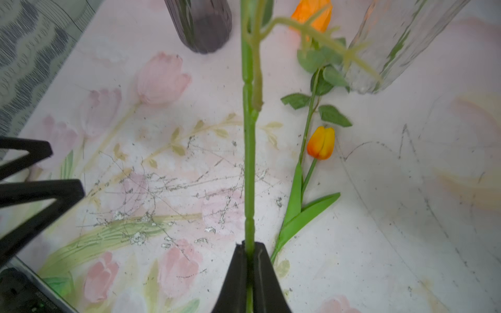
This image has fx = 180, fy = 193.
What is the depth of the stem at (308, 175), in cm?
23.5
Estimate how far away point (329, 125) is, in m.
0.272
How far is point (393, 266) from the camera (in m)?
0.222
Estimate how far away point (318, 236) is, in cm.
24.2
